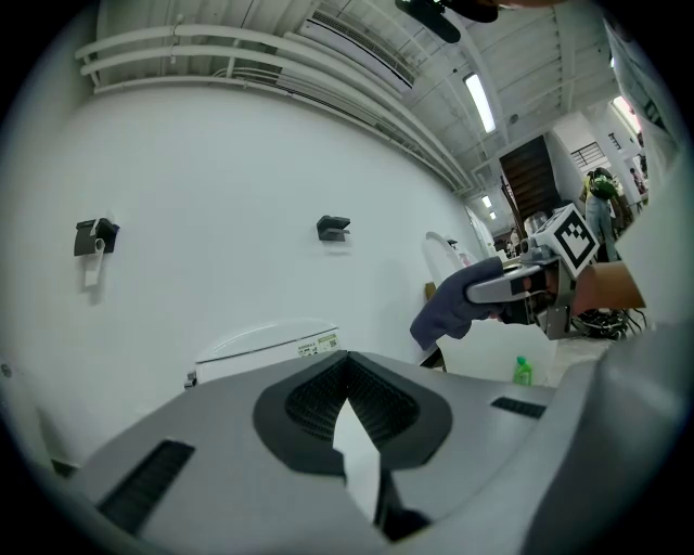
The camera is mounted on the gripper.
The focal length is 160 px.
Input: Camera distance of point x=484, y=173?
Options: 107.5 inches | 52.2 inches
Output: 107.5 inches
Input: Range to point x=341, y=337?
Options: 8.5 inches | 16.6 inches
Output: 16.6 inches
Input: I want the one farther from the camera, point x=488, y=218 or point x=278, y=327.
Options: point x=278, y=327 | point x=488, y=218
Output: point x=488, y=218
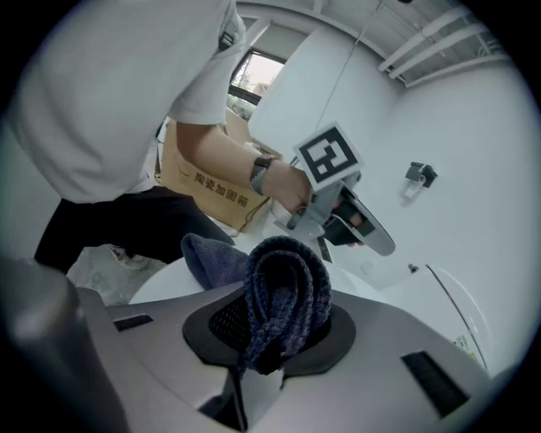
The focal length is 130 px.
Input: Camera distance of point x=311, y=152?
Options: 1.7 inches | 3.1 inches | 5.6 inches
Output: 5.6 inches
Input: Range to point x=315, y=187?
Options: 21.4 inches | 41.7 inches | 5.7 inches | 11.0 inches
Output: 5.7 inches
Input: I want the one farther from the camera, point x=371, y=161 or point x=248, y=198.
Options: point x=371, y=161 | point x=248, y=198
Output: point x=371, y=161
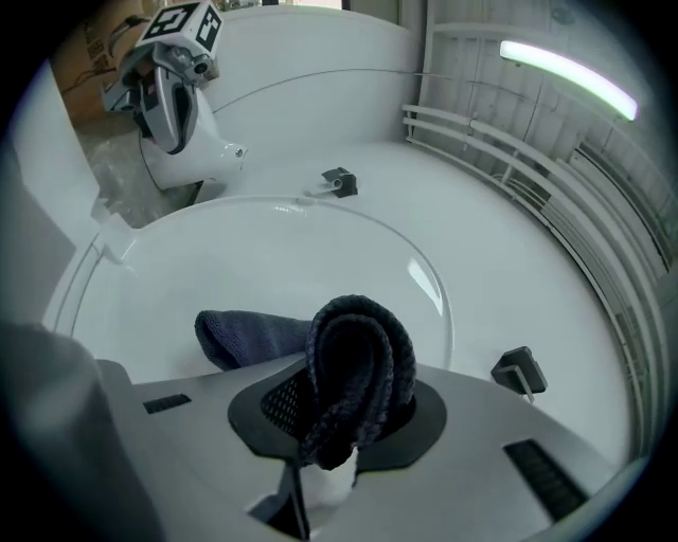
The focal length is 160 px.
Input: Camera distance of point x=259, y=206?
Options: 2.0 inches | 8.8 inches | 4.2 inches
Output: 8.8 inches
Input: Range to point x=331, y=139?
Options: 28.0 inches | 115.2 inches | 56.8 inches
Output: 56.8 inches
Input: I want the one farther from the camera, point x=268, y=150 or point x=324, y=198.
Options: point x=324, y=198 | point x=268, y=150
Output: point x=268, y=150
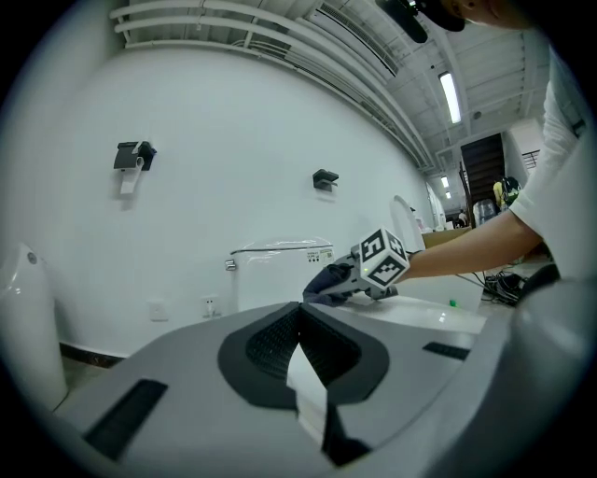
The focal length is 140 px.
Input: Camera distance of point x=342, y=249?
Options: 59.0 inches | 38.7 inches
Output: 38.7 inches
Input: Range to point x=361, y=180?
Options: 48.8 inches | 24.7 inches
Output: 48.8 inches
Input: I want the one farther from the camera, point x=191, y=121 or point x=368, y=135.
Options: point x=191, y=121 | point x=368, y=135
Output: point x=368, y=135
